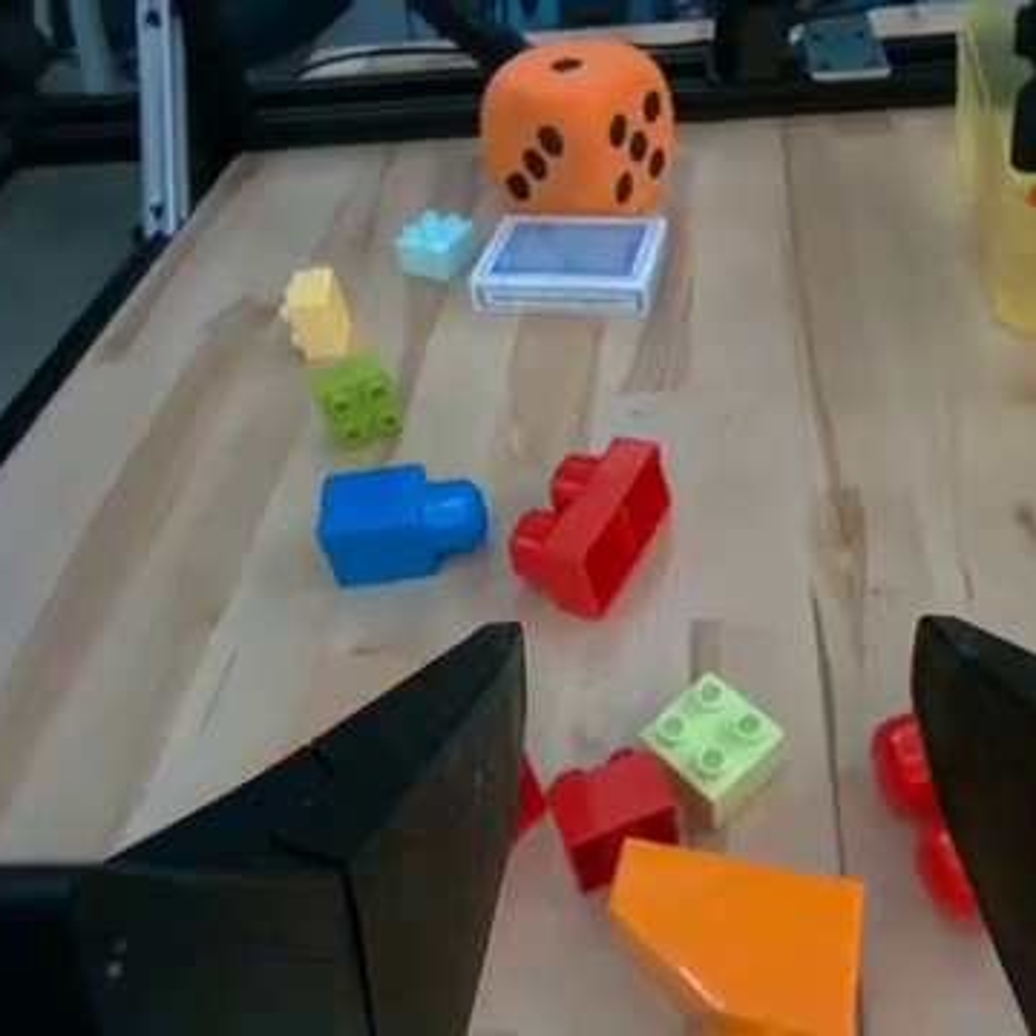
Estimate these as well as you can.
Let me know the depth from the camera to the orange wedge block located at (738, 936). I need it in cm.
23 cm
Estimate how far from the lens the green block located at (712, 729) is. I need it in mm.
281 mm
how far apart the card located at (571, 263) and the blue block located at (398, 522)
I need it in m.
0.20 m
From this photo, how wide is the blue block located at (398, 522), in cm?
4 cm
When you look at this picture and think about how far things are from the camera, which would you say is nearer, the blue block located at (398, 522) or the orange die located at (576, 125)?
the blue block
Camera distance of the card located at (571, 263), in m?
0.48 m
